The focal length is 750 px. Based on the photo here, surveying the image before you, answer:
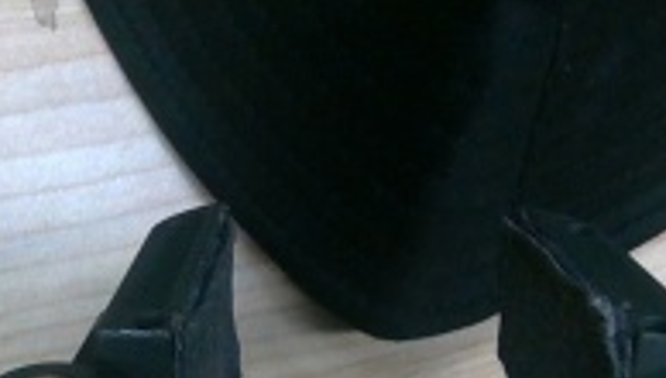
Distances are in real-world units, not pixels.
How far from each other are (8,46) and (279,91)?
6.9 centimetres

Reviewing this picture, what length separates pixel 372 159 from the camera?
14.1cm

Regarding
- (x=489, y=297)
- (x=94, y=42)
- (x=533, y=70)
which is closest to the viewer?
(x=533, y=70)

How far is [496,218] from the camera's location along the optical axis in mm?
145

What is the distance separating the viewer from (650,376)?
7.5 cm

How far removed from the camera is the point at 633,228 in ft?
0.558

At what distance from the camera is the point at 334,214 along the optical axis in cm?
14.6

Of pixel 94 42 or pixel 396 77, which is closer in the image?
pixel 396 77

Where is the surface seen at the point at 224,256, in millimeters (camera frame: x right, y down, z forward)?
(-14, 9, 95)

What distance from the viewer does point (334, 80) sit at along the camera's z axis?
14.6cm

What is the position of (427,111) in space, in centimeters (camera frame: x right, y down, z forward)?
(1.6, -1.3, 13.3)

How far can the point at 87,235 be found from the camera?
0.527 ft

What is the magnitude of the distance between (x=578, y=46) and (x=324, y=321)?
0.075m

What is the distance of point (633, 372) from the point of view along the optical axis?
7.5cm

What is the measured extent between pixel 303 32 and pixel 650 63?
2.89 inches

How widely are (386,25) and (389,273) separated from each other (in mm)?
46

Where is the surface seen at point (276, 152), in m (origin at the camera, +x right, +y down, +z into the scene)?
(-0.012, -0.007, 0.154)

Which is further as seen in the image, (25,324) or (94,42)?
(94,42)

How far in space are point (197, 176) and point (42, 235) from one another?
0.118 feet

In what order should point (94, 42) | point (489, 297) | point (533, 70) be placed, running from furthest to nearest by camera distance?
1. point (94, 42)
2. point (489, 297)
3. point (533, 70)

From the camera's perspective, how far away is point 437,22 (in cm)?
12.9

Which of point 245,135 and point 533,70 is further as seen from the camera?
point 245,135

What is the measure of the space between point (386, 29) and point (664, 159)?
7.6cm
